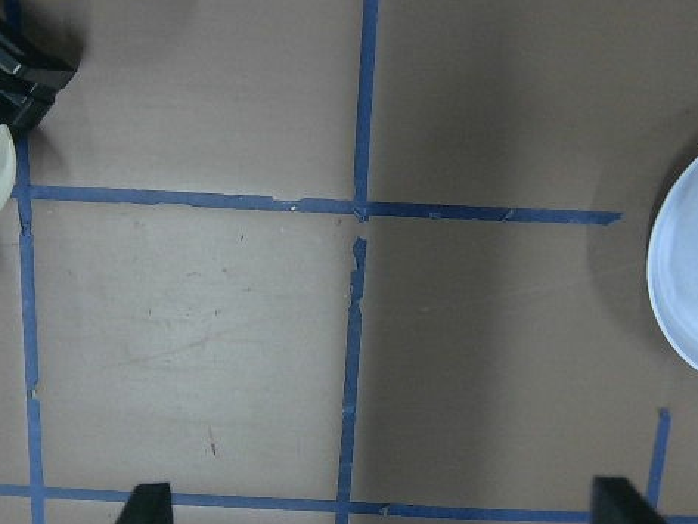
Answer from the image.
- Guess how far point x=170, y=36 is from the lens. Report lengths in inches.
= 18.0
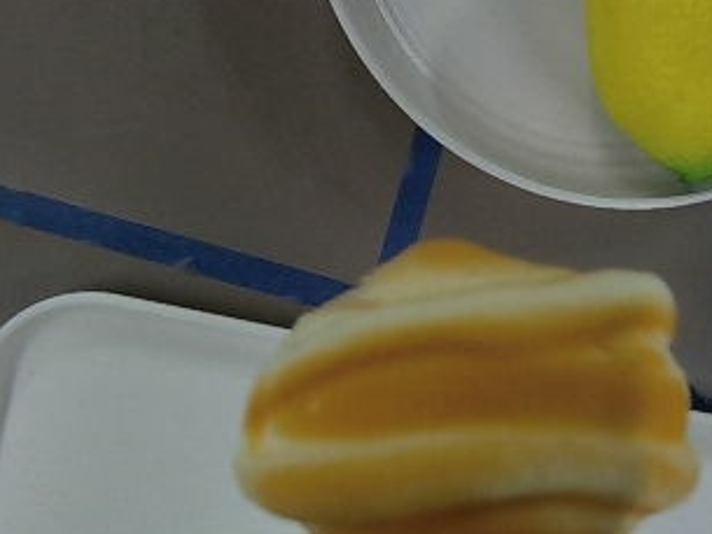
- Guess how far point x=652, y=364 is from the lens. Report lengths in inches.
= 5.1
